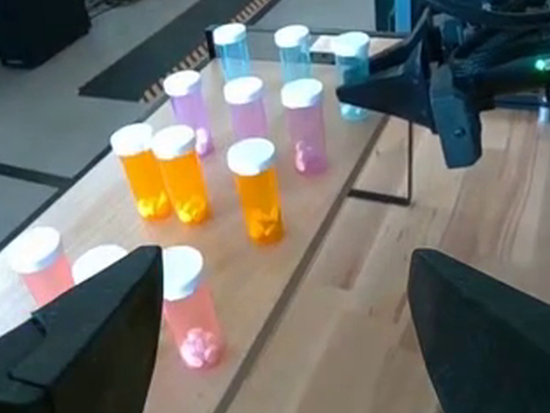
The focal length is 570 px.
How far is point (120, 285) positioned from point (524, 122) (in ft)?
2.16

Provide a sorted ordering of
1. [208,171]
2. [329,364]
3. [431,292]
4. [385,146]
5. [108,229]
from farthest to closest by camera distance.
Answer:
[385,146] → [329,364] → [208,171] → [108,229] → [431,292]

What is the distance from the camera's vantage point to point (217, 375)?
27.5cm

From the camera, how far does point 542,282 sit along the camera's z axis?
1.572 feet

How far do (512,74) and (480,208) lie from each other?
8.97 inches

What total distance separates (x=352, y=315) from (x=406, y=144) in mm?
253

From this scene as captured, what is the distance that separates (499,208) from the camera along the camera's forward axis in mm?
553

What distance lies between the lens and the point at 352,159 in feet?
1.30

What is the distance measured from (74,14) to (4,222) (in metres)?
1.75

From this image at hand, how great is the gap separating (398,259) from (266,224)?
221 millimetres

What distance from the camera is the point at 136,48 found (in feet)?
10.29

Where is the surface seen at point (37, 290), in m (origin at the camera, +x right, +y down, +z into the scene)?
(-0.118, 0.042, 0.278)

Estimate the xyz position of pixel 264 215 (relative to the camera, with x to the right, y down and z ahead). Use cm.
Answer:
(-0.7, 0.5, 33.2)

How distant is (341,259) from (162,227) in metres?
0.21

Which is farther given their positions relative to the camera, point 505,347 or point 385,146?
point 385,146

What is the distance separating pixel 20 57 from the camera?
3.08m

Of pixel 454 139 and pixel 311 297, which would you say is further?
pixel 311 297

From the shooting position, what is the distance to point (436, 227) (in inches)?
21.49

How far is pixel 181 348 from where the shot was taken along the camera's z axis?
10.79 inches

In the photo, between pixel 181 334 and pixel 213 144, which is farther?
pixel 213 144

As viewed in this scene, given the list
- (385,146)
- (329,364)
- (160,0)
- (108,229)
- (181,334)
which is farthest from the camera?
(160,0)

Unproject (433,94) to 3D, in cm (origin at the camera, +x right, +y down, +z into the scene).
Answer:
(10.6, -7.6, 38.6)

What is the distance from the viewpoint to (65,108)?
2.69 metres
